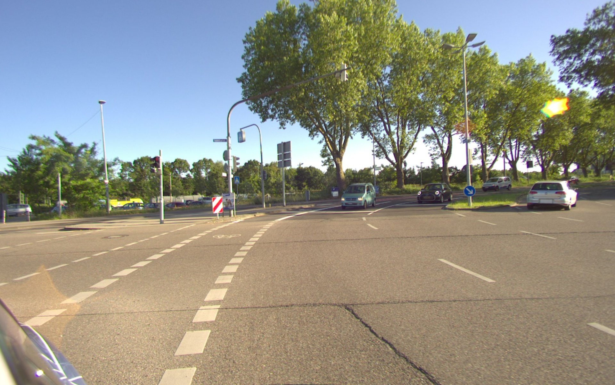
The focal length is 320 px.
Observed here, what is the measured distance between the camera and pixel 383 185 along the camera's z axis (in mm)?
50493

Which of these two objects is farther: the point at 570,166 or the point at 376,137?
the point at 570,166

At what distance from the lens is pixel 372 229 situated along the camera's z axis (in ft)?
35.5

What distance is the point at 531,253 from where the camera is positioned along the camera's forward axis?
21.0 feet

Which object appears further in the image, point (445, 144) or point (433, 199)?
point (445, 144)

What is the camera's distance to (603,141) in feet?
240

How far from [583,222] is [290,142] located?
666 inches

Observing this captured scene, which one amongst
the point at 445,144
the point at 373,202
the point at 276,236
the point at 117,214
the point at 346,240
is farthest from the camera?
the point at 445,144

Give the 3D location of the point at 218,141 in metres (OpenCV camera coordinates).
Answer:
(-4.54, -2.63, 17.30)

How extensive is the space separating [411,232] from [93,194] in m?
26.6

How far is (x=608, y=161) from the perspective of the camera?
7764cm

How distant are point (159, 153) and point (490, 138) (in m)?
58.3

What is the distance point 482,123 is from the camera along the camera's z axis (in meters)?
45.2

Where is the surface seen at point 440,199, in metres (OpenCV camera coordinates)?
(9.76, 0.53, 22.59)

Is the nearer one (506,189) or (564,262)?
(564,262)

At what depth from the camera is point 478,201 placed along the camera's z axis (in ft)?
72.9

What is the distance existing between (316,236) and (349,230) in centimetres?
163

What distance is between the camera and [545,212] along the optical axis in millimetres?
14879

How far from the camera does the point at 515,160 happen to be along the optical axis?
191 feet

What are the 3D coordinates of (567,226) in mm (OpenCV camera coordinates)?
(8513, 1078, 10272)

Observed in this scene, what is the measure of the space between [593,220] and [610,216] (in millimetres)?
2058

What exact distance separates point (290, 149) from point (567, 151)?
240 ft

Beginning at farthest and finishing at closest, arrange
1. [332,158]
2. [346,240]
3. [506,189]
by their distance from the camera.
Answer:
[506,189] → [332,158] → [346,240]
